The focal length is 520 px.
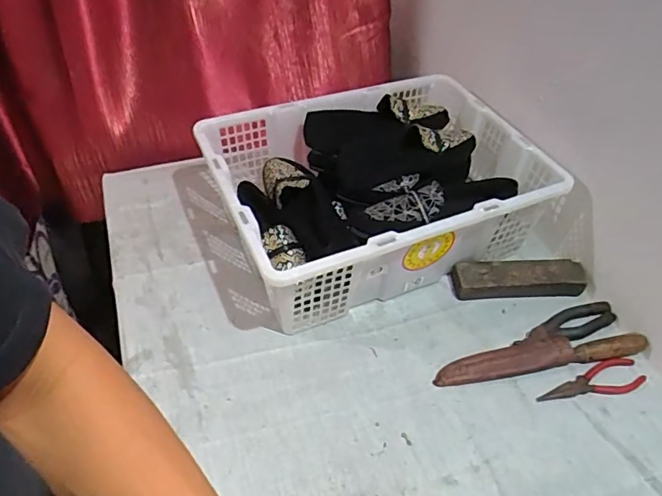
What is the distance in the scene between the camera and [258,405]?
0.66 metres

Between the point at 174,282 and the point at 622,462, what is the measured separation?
0.64 metres

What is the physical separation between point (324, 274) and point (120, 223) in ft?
1.41

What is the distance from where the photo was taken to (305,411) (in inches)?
25.82

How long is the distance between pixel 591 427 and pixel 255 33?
89.0cm

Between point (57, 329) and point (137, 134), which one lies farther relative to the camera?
point (137, 134)

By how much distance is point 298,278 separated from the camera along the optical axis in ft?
2.00

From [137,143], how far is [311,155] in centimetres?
37.4

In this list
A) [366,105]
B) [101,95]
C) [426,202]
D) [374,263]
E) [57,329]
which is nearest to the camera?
[57,329]

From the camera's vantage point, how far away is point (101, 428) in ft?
1.06

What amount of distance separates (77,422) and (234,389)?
36.0 centimetres

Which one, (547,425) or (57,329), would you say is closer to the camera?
(57,329)

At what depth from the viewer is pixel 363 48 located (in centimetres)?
107.8

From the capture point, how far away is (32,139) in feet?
3.46

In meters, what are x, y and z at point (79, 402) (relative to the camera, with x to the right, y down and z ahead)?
(-0.155, 0.095, 0.321)

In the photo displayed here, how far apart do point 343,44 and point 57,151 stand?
0.60 meters

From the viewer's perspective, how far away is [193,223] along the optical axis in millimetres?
888

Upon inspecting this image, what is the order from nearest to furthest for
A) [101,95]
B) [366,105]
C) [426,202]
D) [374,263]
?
[374,263]
[426,202]
[366,105]
[101,95]

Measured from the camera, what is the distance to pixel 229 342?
2.363 feet

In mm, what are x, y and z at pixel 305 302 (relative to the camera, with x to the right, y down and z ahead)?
(-34, 73, 690)

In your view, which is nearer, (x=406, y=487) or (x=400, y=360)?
(x=406, y=487)

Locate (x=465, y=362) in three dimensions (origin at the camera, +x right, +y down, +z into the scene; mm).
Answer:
(180, 153, 692)

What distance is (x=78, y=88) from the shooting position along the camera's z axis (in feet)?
3.13
